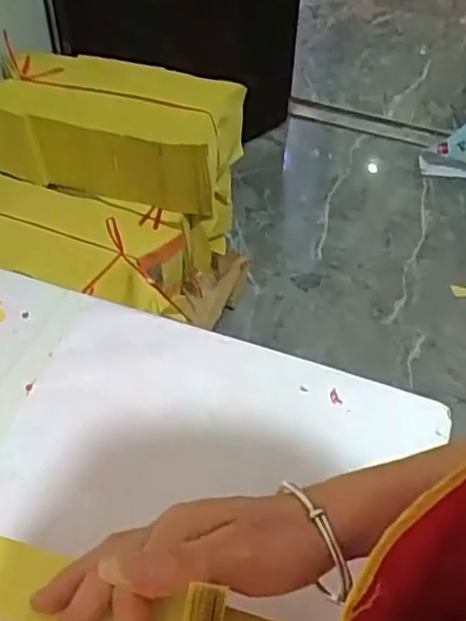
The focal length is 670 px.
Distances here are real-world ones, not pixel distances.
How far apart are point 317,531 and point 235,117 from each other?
1.222m

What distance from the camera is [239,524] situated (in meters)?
0.285

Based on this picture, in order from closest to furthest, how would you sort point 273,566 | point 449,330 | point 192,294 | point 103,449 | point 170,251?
point 273,566 → point 103,449 → point 170,251 → point 192,294 → point 449,330

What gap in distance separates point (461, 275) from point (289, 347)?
550 millimetres

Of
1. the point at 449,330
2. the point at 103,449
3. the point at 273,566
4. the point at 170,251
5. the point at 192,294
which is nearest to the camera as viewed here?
the point at 273,566

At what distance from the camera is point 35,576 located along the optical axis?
31.4cm

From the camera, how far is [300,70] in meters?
2.512

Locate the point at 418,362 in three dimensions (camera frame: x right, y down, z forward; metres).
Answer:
(0.467, 0.131, 1.685)

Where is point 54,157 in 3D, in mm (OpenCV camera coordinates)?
(-351, -302, 1343)

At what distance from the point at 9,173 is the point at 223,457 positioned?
1.109 meters

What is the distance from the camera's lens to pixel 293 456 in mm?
479

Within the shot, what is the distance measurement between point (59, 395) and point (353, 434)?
0.219 meters

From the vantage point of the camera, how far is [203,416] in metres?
0.492

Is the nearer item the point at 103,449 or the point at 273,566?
the point at 273,566

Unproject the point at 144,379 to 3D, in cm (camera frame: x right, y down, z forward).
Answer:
(-6.7, 5.2, 50.7)

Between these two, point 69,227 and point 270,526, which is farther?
point 69,227

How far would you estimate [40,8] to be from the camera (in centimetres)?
159.2

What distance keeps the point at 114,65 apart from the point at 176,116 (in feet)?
0.576

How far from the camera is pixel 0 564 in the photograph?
0.317 meters

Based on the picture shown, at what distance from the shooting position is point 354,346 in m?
1.727

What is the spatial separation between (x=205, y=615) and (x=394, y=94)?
265.3cm

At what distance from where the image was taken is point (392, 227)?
6.594ft
